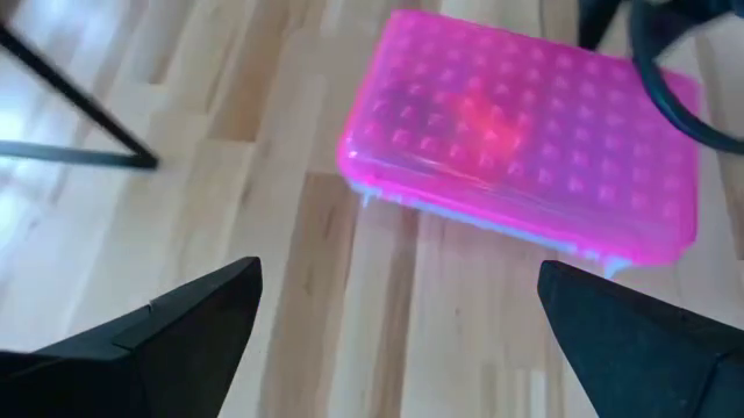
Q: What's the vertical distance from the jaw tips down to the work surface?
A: Approximately 0.145 m
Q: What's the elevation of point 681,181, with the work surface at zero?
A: Approximately 0.068 m
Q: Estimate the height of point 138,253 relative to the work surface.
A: Approximately 0.000 m
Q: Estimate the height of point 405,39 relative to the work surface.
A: Approximately 0.068 m
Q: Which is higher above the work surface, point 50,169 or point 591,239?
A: Point 591,239
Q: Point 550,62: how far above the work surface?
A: Approximately 0.066 m
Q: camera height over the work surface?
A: Approximately 0.254 m
